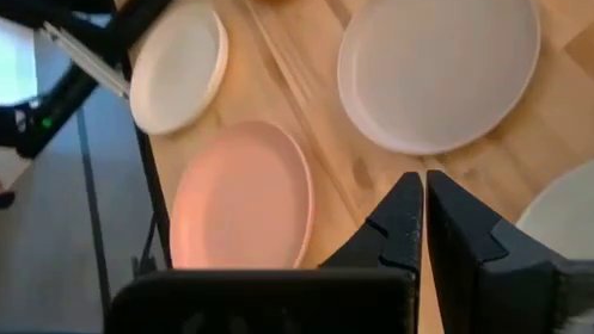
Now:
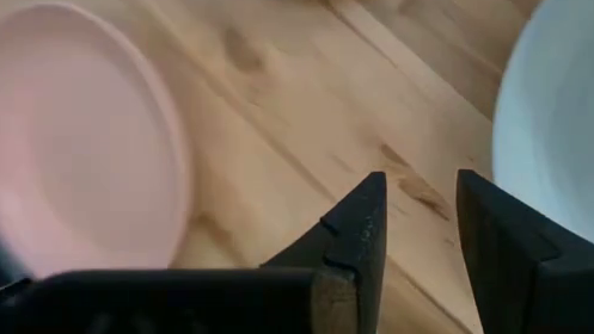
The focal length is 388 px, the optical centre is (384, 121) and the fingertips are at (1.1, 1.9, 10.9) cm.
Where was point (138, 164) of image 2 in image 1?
[272, 225]
